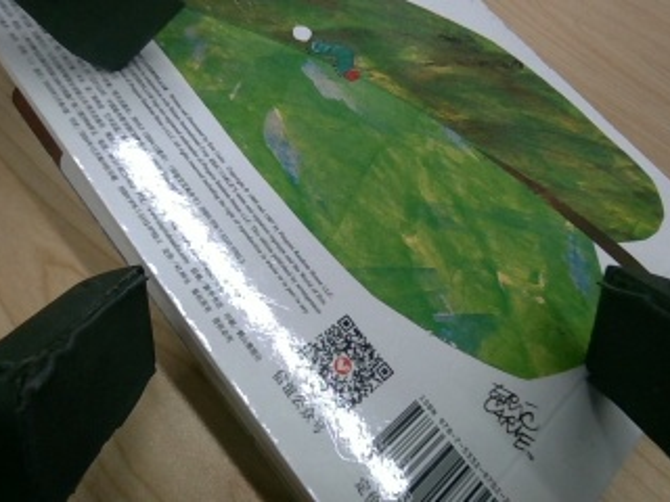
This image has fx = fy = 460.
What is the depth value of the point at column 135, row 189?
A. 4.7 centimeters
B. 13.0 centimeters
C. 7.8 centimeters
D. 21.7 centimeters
C.
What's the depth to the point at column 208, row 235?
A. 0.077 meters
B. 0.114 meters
A.
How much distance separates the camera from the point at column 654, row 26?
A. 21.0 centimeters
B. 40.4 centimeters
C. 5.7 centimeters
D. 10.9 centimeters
A.
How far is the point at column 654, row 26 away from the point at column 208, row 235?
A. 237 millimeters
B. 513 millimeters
A.
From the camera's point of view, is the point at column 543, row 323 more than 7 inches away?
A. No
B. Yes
A.
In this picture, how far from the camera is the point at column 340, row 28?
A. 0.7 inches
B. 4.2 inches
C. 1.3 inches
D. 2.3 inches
B.
